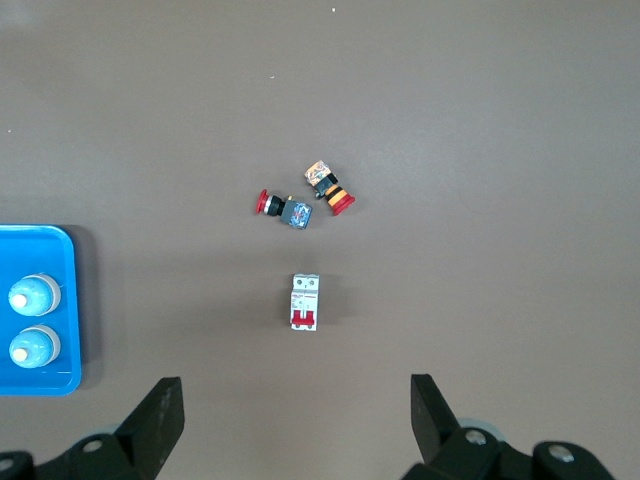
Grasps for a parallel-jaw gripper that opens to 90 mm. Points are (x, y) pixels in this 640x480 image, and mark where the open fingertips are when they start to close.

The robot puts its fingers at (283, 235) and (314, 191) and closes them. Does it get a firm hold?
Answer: Yes

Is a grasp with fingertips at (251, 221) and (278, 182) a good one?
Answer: Yes

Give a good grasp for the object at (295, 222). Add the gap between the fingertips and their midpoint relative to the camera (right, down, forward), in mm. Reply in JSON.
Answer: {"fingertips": [[279, 225], [292, 190]], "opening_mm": 55, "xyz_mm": [-53, -49, 571]}

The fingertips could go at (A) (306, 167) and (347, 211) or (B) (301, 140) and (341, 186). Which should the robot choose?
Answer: A

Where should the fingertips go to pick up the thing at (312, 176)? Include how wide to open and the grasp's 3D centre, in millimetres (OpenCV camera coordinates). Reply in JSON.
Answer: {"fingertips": [[313, 201], [342, 175]], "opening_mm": 57, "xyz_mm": [9, -77, 566]}

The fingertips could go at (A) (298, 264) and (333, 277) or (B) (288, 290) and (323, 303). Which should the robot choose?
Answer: B

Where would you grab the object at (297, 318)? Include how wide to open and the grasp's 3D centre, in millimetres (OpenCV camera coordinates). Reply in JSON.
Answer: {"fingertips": [[286, 299], [324, 300]], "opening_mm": 56, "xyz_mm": [-24, 84, 555]}

